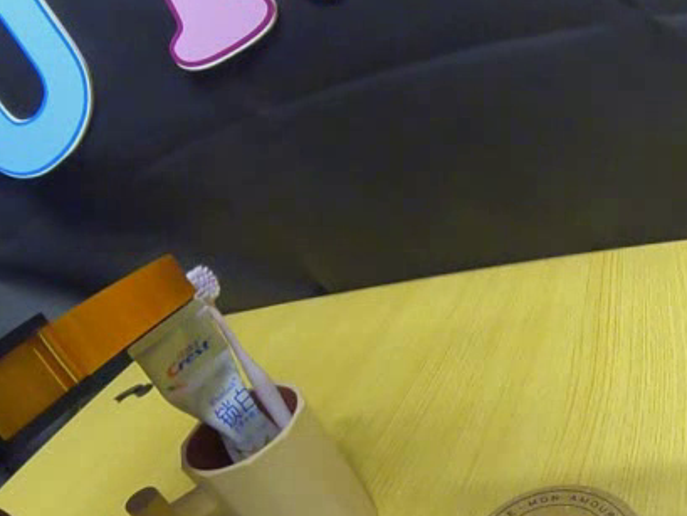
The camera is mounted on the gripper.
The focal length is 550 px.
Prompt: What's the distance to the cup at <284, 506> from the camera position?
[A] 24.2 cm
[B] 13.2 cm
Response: [A] 24.2 cm

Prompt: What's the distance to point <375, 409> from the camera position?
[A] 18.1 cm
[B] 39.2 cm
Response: [B] 39.2 cm

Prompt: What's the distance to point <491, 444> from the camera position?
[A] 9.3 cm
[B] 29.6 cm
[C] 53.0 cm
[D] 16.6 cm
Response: [B] 29.6 cm

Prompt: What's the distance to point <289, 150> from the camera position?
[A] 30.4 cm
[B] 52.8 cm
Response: [B] 52.8 cm

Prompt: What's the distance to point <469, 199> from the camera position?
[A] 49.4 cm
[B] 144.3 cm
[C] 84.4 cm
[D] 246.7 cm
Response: [A] 49.4 cm

